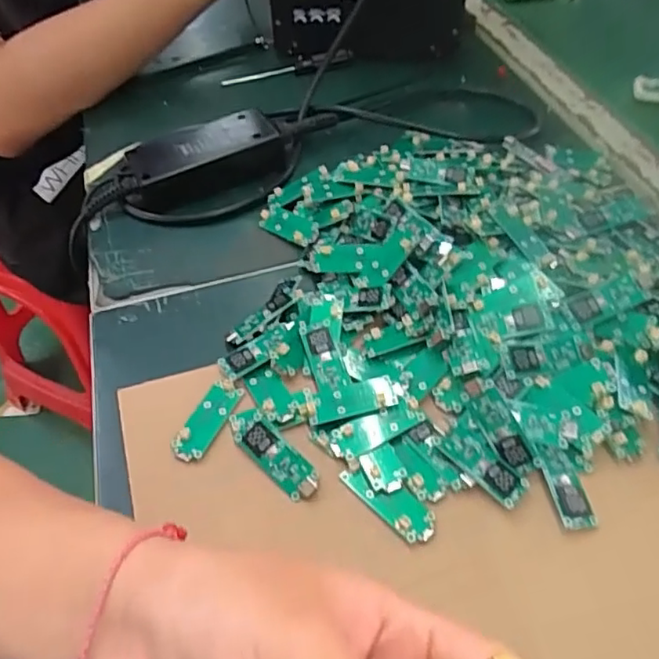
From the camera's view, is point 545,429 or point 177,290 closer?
point 545,429

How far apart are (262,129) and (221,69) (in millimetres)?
166

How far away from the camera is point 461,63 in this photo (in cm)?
55.5

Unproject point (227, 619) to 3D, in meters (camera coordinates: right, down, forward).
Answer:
(-0.028, 0.078, 0.166)

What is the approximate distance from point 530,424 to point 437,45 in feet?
1.328

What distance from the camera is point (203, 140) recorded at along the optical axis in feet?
1.462

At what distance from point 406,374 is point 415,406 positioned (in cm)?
2.3

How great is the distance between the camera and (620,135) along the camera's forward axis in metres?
0.485

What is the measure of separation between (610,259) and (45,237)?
64.6 centimetres

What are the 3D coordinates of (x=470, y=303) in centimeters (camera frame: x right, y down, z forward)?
(8.1, -1.6, 35.2)

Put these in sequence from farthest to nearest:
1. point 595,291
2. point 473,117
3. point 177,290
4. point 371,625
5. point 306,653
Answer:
point 473,117, point 177,290, point 595,291, point 371,625, point 306,653

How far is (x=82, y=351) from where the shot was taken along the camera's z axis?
93.4 centimetres

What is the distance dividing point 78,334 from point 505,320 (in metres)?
0.736

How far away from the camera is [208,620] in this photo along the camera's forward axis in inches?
6.60

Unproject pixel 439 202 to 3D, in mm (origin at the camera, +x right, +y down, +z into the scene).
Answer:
(73, -85, 400)

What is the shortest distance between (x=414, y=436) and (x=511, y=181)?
208 millimetres

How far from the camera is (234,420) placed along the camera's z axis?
1.088 ft

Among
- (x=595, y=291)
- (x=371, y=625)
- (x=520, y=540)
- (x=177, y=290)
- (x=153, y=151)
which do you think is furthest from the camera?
(x=153, y=151)

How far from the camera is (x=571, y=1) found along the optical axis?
0.668 metres

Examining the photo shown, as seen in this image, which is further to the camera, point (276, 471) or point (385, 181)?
point (385, 181)

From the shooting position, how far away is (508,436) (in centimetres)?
31.1

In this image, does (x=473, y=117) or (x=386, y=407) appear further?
(x=473, y=117)

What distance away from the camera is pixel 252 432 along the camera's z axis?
32.2 centimetres
